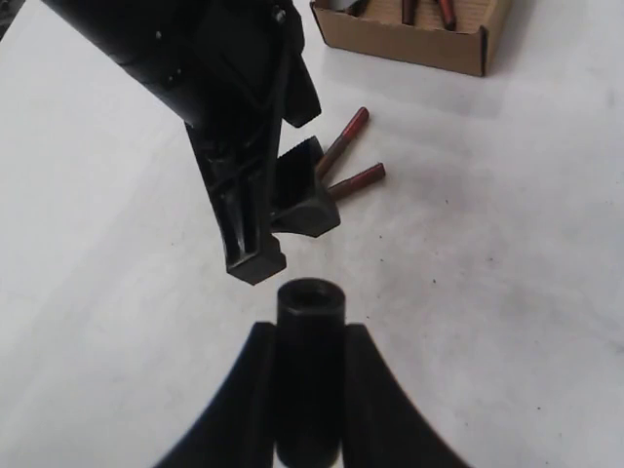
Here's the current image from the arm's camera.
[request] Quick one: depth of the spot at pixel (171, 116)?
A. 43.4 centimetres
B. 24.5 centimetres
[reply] A
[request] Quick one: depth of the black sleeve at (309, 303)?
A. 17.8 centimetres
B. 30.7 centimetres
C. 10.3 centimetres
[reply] C
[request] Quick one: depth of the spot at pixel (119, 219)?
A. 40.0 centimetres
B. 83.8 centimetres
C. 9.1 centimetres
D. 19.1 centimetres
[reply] A
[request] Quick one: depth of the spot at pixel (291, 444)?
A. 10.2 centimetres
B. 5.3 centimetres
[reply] A
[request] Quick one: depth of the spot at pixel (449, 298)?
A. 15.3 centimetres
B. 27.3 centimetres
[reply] B
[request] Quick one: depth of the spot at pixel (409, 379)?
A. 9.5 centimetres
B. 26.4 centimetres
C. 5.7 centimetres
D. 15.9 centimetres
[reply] B
